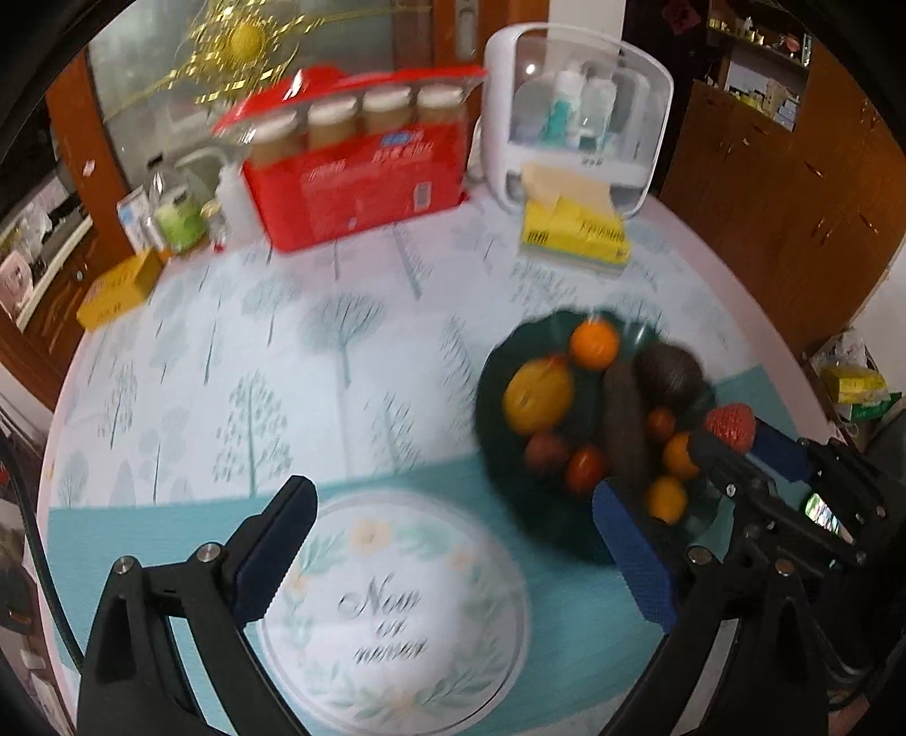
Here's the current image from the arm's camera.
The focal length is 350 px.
[INFO] the dark green bowl at (x=499, y=397) / the white flowered plate at (x=397, y=623) distance (cm): 18.8
[INFO] the white organizer at (x=578, y=114) / the yellow mango at (x=538, y=394) distance (cm): 43.7
[INFO] depth to the white flowered plate (cm): 19.8
[INFO] the yellow mango measured width (cm): 5.4
[INFO] the yellow mango camera range (cm): 23.9
